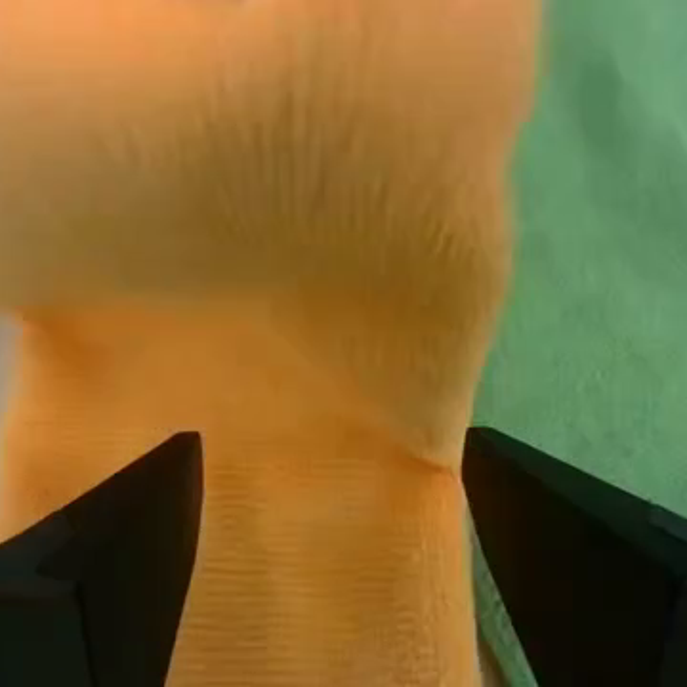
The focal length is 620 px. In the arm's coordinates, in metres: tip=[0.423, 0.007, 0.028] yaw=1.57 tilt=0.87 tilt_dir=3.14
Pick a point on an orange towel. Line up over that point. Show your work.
Orange towel: pixel (323, 554)
Where the gripper would land: (321, 497)
Error right in the picture ≈ 0.000 m
Error up in the picture ≈ -0.012 m
Picture right, in the arm's axes = (cos(yaw), sin(yaw)) = (cos(1.57), sin(1.57)) = (0.001, 1.000)
Picture up, in the arm's axes = (-sin(yaw), cos(yaw)) = (-1.000, 0.001)
Move = error right × picture right + error up × picture up = 0.000 × (0.001, 1.000) + (-0.012) × (-1.000, 0.001) = (0.012, 0.000) m
Goal = tip + move = (0.423, 0.007) + (0.012, 0.000) = (0.435, 0.007) m
Distance to move = √(0.012² + 0.000²) = 0.012 m
Lined up before moving (within 0.02 m)? 0.012 < 0.02, so yes
